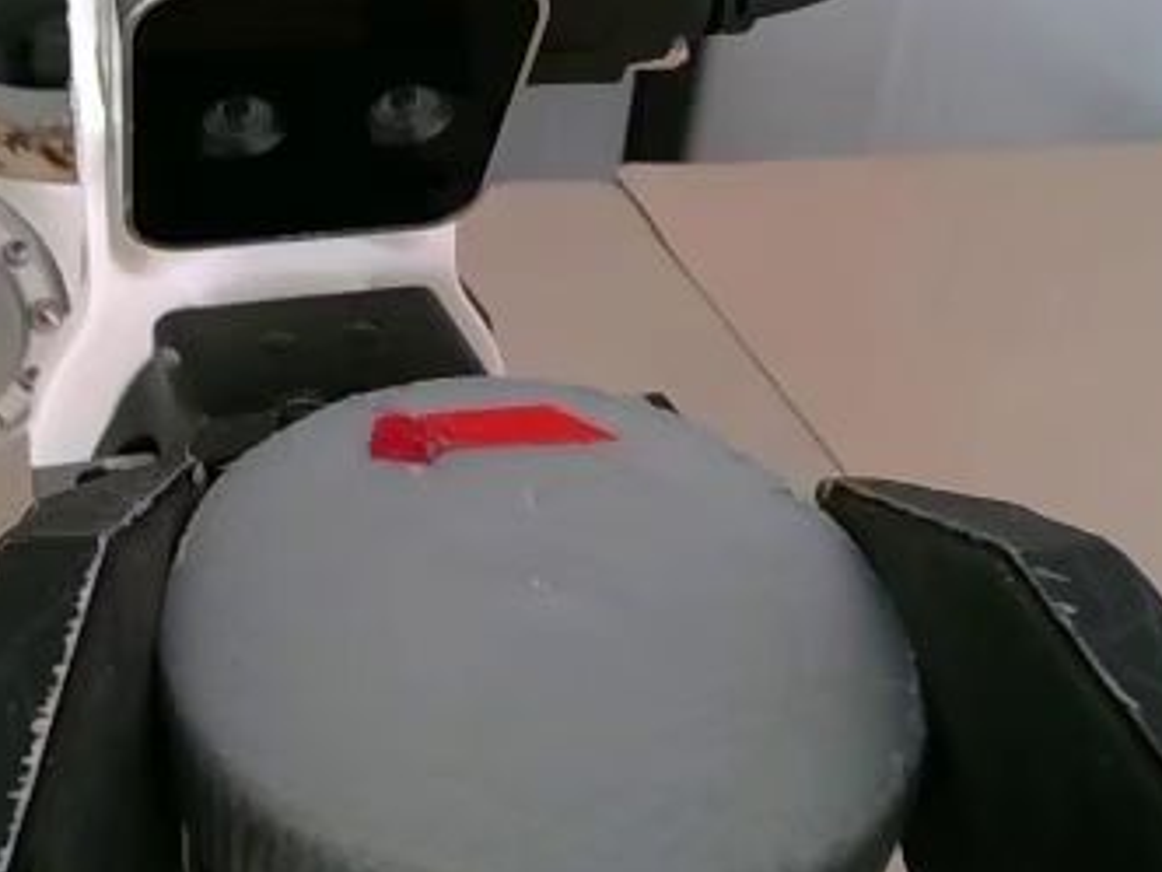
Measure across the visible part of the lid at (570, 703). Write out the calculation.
True span: about 4.3 cm
Opposite edges: (173, 703), (918, 703)
Apparent span = 918 - 173 = 745 px
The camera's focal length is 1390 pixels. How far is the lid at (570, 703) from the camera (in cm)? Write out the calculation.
Depth = focal length * true span / apparent span = 1390 * 4.3 / 745 = 8.0 cm
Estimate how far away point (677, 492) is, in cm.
9.5
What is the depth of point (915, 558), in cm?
8.6
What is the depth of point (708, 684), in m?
0.080
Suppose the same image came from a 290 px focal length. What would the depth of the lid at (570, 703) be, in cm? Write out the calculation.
Depth = focal length * true span / apparent span = 290 * 4.3 / 745 = 1.7 cm
